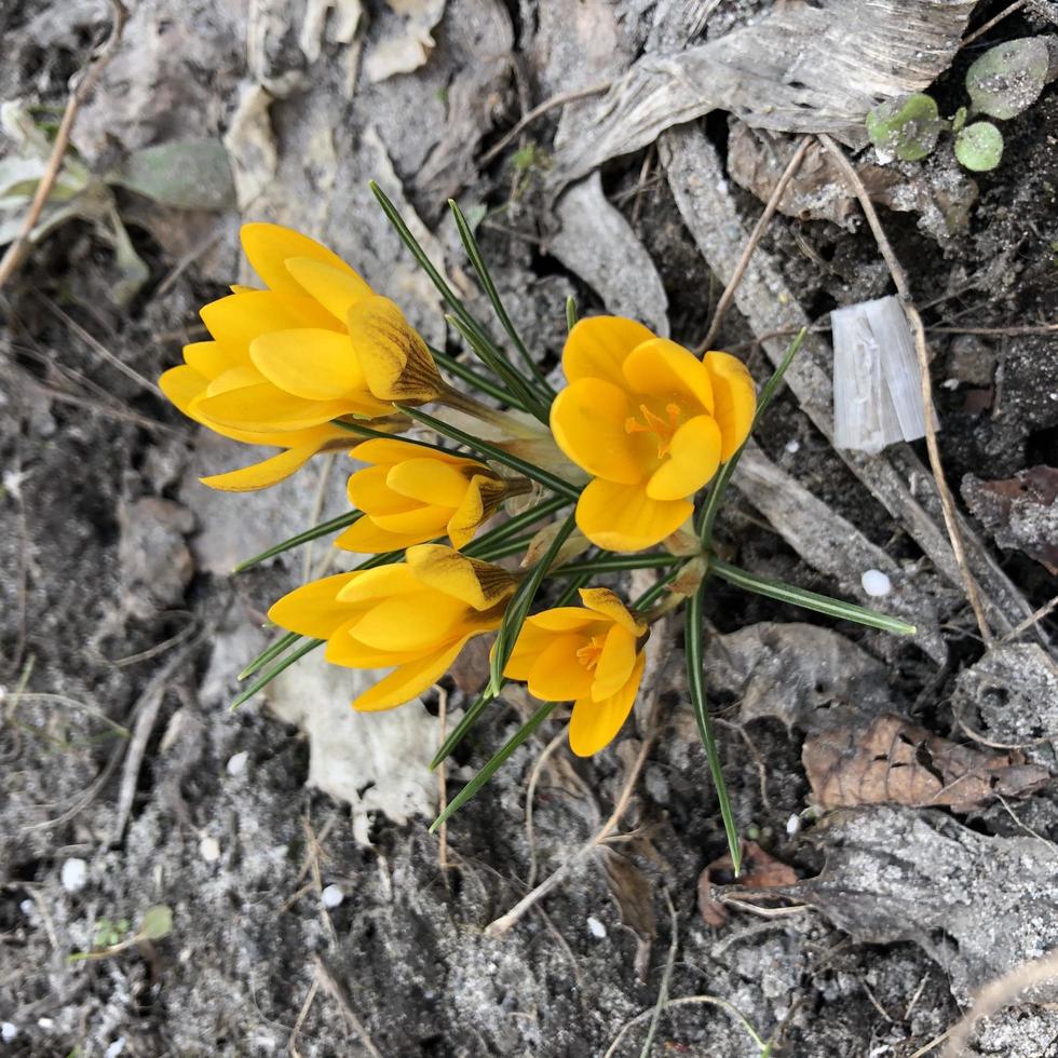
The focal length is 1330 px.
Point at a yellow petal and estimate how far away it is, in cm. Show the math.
Position in the image: (262, 471)
Edge pixels: (212, 488), (319, 450)
Apparent size = √((319 - 212)² + (488 - 450)²) = 114 px
Physical size ≈ 2.2 cm
Distance = focal length × physical size / apparent size = 1330 × 2.2 / 114 = 25.7 cm
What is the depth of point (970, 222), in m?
0.284
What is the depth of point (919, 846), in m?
0.285
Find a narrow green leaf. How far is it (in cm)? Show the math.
Position in the image: (705, 719)
Edge pixels: (688, 600), (735, 875)
Apparent size = √((735 - 688)² + (875 - 600)²) = 279 px
Physical size ≈ 5.8 cm
Distance = focal length × physical size / apparent size = 1330 × 5.8 / 279 = 27.6 cm
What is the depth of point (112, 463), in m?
0.383
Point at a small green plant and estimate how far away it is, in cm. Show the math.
Position in the image: (987, 97)
Edge pixels: (879, 153), (1049, 65)
Apparent size = √((1049 - 879)² + (153 - 65)²) = 191 px
Physical size ≈ 3.9 cm
Distance = focal length × physical size / apparent size = 1330 × 3.9 / 191 = 27.2 cm
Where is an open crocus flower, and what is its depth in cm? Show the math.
Position in the image: (296, 357)
Edge pixels: (197, 420), (391, 301)
Apparent size = √((391 - 197)² + (420 - 301)²) = 228 px
Physical size ≈ 4.2 cm
Distance = focal length × physical size / apparent size = 1330 × 4.2 / 228 = 24.5 cm
